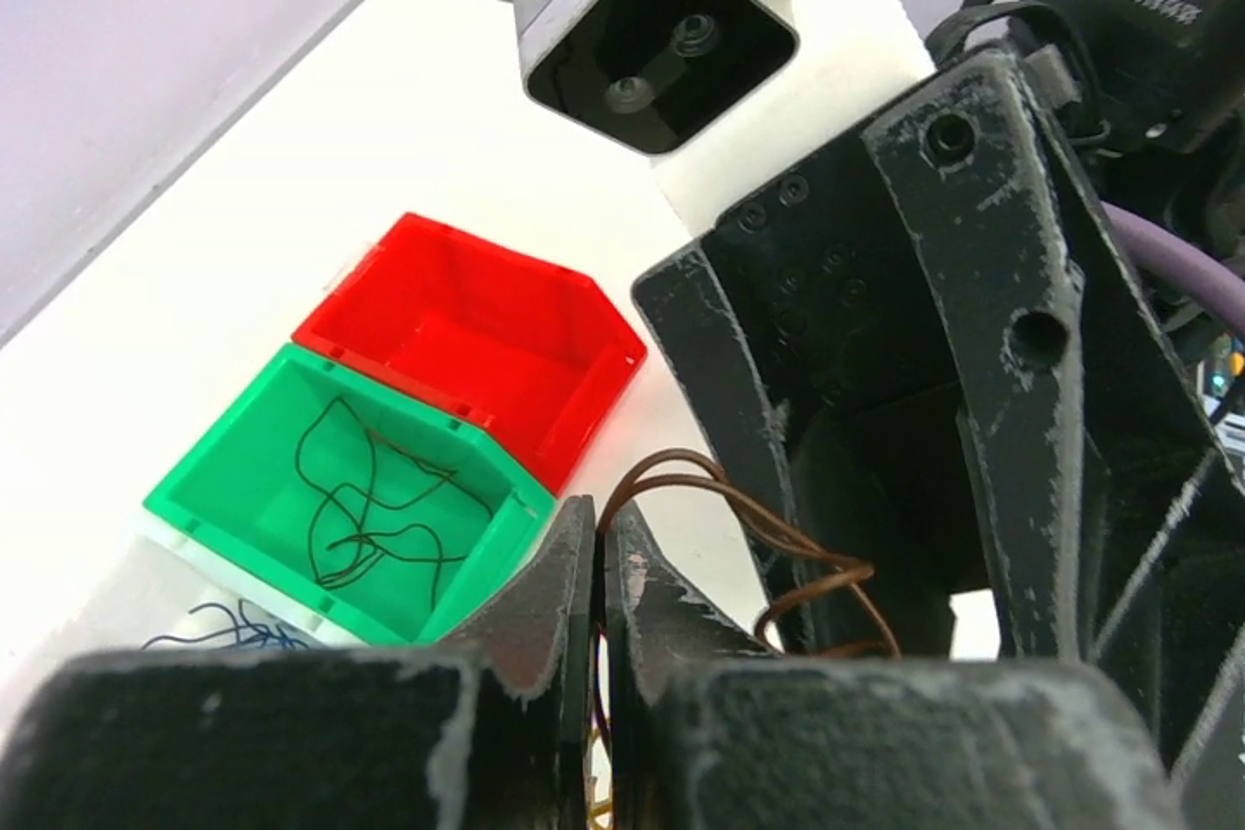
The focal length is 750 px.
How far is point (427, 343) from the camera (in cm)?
53.1
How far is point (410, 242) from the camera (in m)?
0.492
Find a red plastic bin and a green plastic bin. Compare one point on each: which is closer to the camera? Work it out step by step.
Red plastic bin: at (490, 332), depth ≈ 53.3 cm
Green plastic bin: at (332, 514), depth ≈ 46.3 cm
Depths: 46.3 < 53.3
Answer: green plastic bin
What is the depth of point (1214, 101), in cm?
16.4
